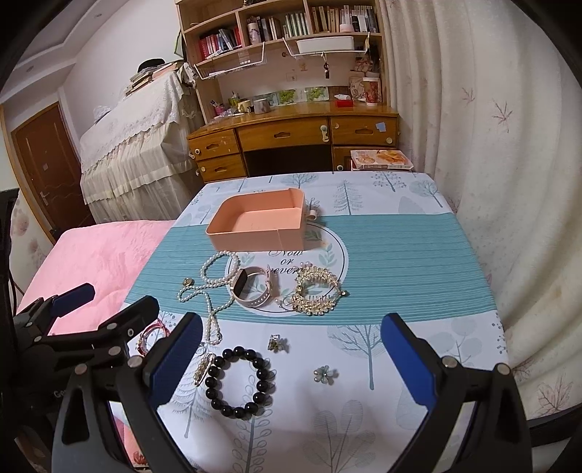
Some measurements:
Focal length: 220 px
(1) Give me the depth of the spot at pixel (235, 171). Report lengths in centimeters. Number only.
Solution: 124.5
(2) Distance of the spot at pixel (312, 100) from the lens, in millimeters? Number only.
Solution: 1299
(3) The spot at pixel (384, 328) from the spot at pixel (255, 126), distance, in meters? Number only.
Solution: 1.174
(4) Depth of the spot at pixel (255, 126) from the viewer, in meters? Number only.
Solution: 1.026
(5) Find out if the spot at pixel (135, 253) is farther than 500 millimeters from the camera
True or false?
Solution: True
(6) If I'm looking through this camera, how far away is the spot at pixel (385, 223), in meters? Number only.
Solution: 0.388
